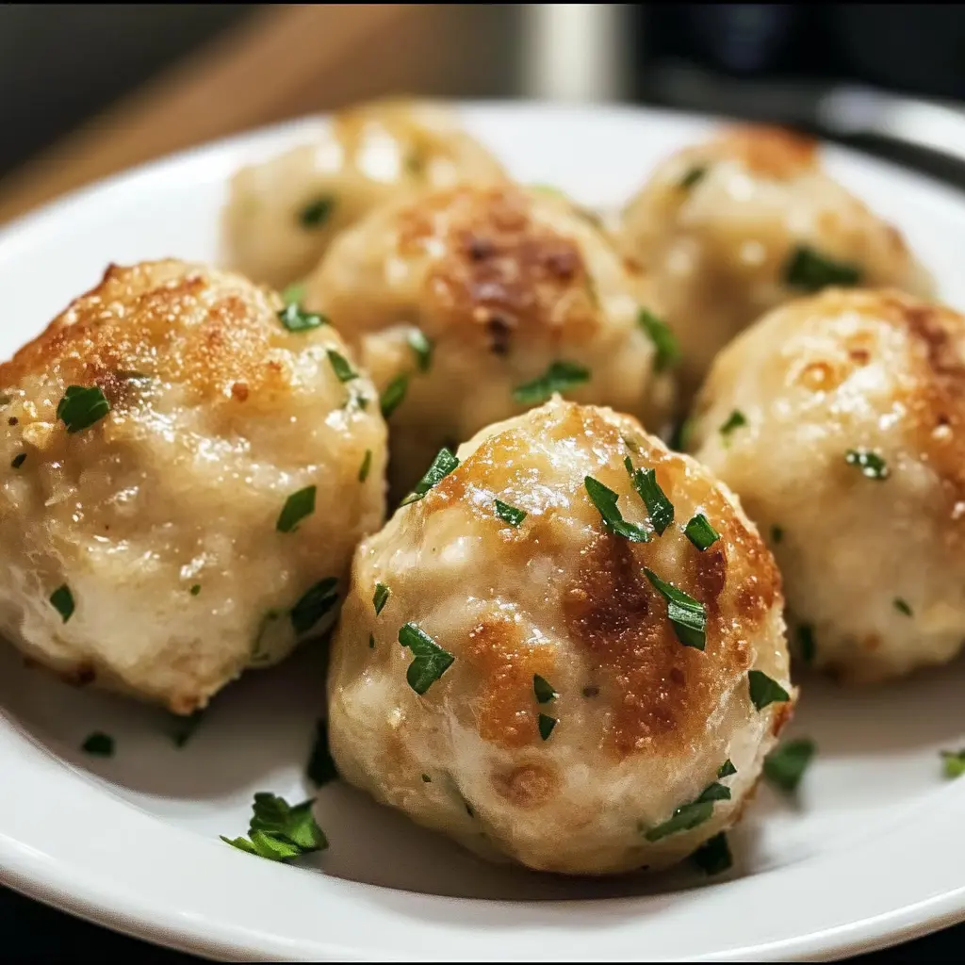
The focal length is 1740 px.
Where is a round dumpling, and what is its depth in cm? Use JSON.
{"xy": [564, 647], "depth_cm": 15.5}
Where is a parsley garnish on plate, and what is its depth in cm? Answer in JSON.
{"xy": [280, 829], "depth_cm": 16.5}
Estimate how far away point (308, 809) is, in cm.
16.9
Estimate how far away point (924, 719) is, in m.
0.184
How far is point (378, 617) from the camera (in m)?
0.161
